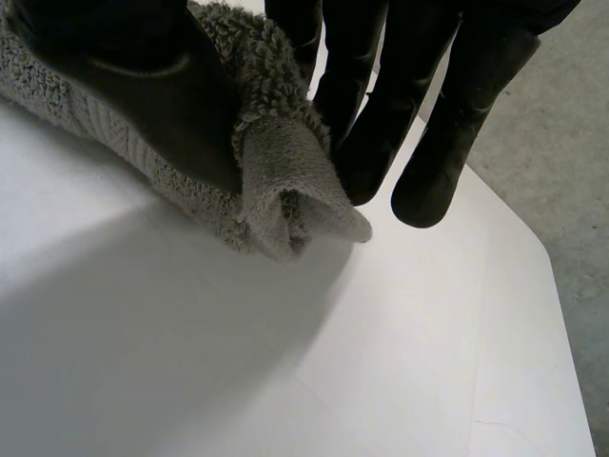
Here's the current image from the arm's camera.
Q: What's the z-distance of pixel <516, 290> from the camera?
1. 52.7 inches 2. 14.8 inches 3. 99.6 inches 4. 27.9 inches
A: 2
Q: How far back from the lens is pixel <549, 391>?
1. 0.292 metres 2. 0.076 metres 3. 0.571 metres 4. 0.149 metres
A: 1
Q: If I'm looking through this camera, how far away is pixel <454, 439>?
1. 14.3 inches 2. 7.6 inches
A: 2
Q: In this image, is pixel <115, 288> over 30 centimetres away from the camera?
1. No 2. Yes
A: 1
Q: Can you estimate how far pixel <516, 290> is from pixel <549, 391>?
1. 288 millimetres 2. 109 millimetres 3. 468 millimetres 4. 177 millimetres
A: 2
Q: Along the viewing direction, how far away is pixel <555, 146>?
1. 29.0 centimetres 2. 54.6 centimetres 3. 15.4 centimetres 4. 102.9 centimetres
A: 2
